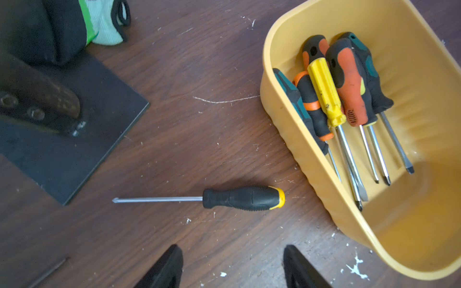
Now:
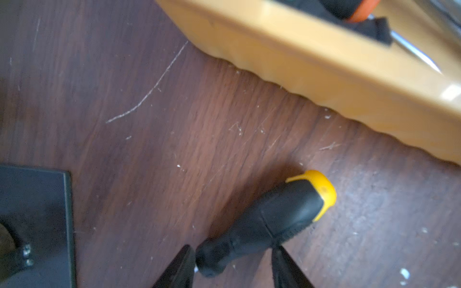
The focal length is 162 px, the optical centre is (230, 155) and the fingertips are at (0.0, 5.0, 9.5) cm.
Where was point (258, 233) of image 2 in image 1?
[246, 199]
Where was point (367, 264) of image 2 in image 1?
[280, 246]
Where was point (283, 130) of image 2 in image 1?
[275, 161]
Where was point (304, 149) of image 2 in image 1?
[280, 175]
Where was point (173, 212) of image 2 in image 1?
[199, 164]
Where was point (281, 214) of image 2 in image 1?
[260, 197]
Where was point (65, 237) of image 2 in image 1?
[118, 135]
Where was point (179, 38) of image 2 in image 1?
[255, 91]
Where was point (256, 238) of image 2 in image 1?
[243, 201]
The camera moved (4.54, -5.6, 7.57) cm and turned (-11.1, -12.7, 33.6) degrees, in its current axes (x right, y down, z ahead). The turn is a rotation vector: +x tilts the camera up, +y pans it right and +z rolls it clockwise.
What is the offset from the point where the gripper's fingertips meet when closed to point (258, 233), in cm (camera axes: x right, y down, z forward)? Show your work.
Same point in image 1: (246, 199)
Lens distortion: small
Corrected for the turn = (246, 199) rotated by (11.1, 12.7, -33.6) degrees = (295, 143)
Disparity in y = 143 - 233 = -90 px
Pixels from centre = 143 - 155 = -12 px
Depth = (focal length * move down - pixels from centre * move ahead) / disparity = (162 * (-5.6) - (-12) * 7.57) / (-90) = (-907.2 - (-90.84)) / (-90) = -816.36 / (-90) = 9.1 cm
Right of the camera ~ 1.6 cm
Down from the camera ~ 4.1 cm
Offset = (right, down, depth) - fingertips = (1.6, 4.1, 9.1) - (0.0, 5.0, 9.5) = (1.6, -0.9, -0.4) cm
Would the fingertips close on that exact spot? maybe
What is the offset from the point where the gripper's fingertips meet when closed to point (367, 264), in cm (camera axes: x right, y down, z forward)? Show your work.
Same point in image 1: (280, 246)
Lens distortion: small
Corrected for the turn = (280, 246) rotated by (11.1, 12.7, -33.6) degrees = (353, 164)
Disparity in y = 164 - 264 = -100 px
Pixels from centre = 164 - 155 = 9 px
Depth = (focal length * move down - pixels from centre * move ahead) / disparity = (162 * (-5.6) - 9 * 7.57) / (-100) = (-907.2 - 68.13) / (-100) = -975.33 / (-100) = 9.8 cm
Right of the camera ~ 8.3 cm
Down from the camera ~ 6.1 cm
Offset = (right, down, depth) - fingertips = (8.3, 6.1, 9.8) - (0.0, 5.0, 9.5) = (8.3, 1.1, 0.3) cm
Would the fingertips close on that exact spot? no
